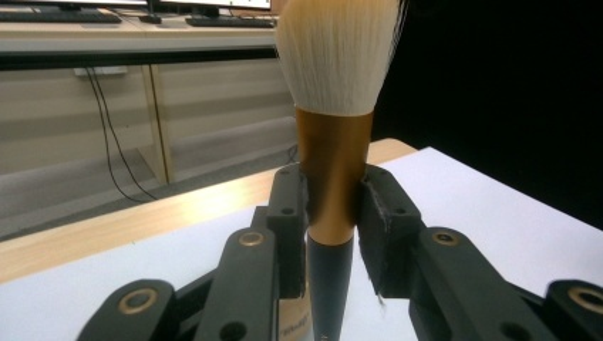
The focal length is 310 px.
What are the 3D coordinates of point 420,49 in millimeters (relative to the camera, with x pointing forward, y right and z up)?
(1236, 477, 491)

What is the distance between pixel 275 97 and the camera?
177.5 cm

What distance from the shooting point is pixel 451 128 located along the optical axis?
1.19m

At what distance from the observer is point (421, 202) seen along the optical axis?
0.50m

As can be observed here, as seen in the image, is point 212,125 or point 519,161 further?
point 212,125

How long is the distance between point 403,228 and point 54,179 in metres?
1.78

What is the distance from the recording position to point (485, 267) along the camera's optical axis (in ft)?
0.20

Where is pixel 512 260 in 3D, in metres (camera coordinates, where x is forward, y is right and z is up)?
(0.409, 0.282, -0.120)

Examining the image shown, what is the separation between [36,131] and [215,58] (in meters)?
0.73

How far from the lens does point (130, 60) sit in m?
0.90

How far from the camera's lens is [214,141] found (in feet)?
6.18

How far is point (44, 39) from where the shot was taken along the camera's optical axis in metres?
0.90

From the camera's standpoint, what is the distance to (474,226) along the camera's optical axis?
1.522 ft

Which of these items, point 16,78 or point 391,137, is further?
point 391,137

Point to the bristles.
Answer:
(334, 49)

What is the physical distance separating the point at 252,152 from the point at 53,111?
3.490 ft

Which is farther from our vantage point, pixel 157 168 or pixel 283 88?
pixel 283 88

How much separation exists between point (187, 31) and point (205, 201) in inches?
42.86
